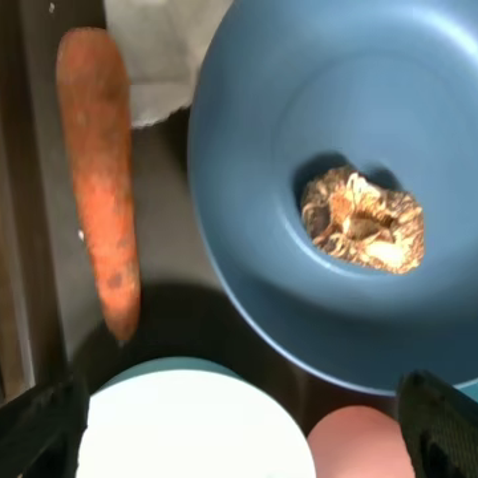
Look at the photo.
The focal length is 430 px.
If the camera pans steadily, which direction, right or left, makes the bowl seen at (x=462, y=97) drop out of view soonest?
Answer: left
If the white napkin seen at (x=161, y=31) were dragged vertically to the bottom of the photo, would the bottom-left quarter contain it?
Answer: yes
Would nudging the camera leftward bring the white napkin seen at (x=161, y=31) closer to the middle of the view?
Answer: yes
